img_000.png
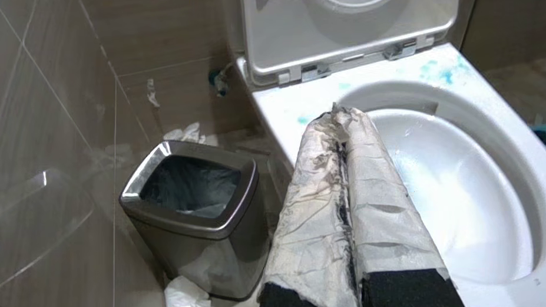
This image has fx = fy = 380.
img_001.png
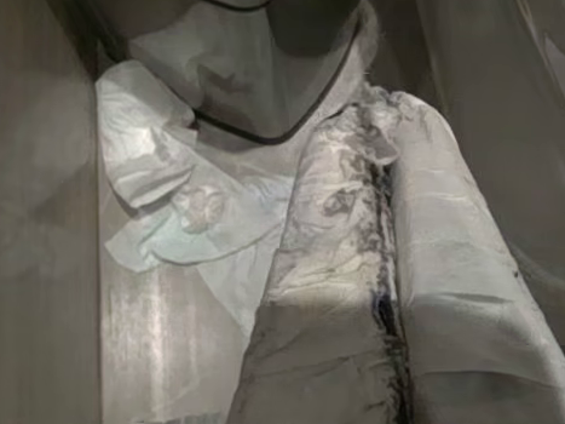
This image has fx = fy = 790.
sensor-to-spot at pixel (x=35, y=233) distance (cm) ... 57.1
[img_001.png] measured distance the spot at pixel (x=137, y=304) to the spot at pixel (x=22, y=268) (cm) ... 17.0
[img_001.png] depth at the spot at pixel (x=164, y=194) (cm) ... 69.7
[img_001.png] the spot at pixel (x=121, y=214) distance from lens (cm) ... 71.3
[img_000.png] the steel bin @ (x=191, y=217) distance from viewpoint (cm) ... 65.6
